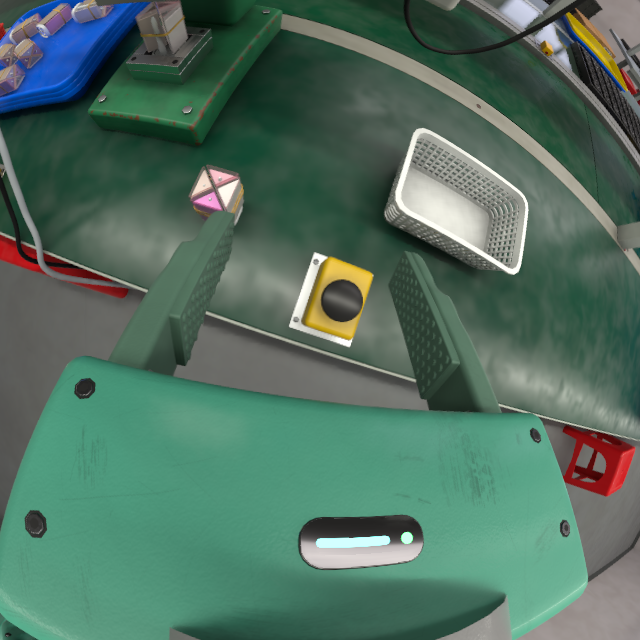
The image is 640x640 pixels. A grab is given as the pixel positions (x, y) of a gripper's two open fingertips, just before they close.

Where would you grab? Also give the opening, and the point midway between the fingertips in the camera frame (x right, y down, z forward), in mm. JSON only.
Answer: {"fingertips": [[373, 179], [408, 190]], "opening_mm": 38, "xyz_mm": [70, -133, 270]}

